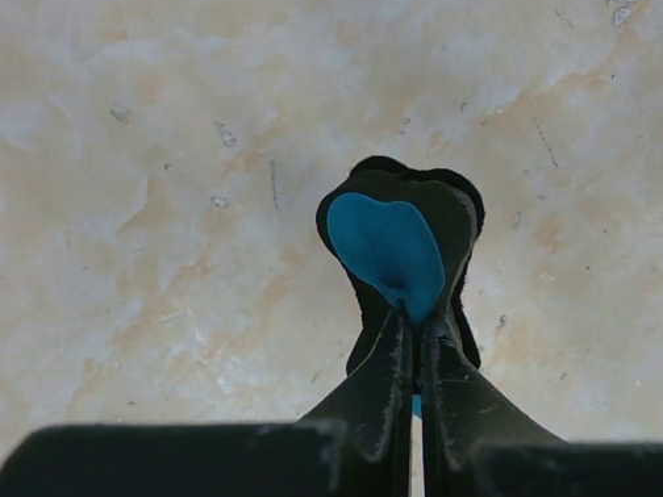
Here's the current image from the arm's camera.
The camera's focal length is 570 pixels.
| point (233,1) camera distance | 8.3 in |
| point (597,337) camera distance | 8.9 in |
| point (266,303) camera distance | 9.2 in |
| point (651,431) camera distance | 9.2 in |
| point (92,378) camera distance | 9.8 in |
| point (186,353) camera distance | 9.5 in |
